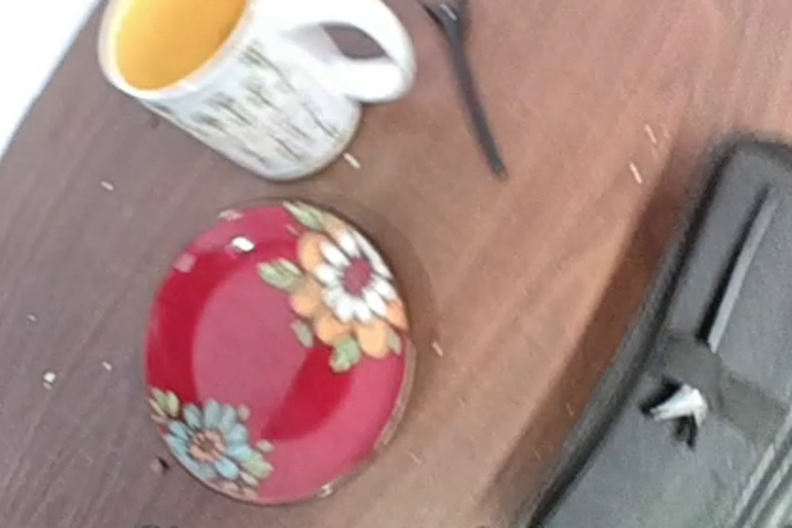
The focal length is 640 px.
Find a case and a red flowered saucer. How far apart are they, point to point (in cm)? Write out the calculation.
Case: at (662, 523), depth ≈ 22.7 cm
Red flowered saucer: at (280, 352), depth ≈ 33.1 cm
Difference in the image plane ≈ 17.9 cm
Depth difference = 33.1 - 22.7 = 10.4 cm
Distance = √(difference in the image plane² + depth difference²) = √(17.9² + 10.4²) = 20.7 cm
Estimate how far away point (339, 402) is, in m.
0.311
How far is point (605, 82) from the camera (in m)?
0.299
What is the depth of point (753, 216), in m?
0.226
